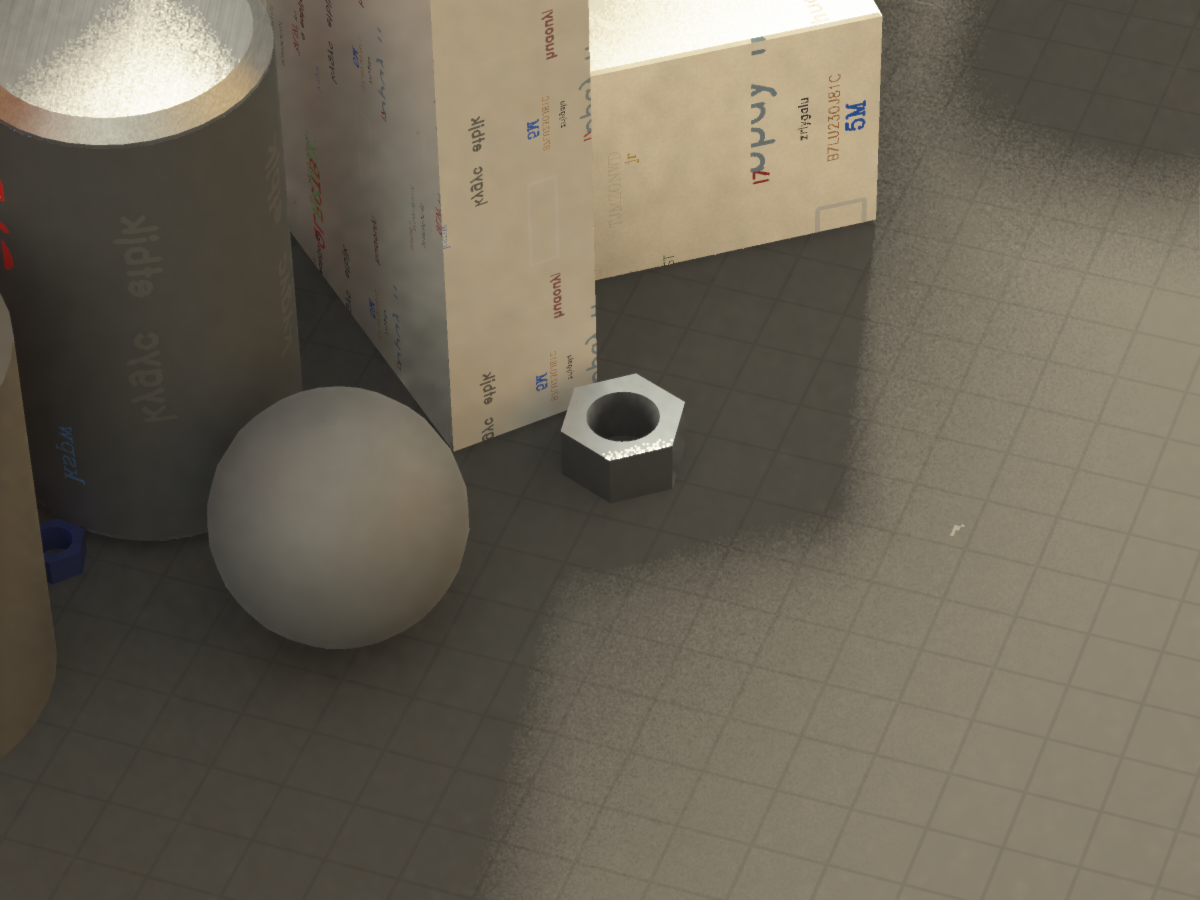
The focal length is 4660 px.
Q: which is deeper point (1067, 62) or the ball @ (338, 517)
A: Point (1067, 62).
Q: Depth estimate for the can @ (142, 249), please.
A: 0.982 meters.
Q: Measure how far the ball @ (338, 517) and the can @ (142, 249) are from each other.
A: 0.070 meters.
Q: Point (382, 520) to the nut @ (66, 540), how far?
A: 0.094 meters.
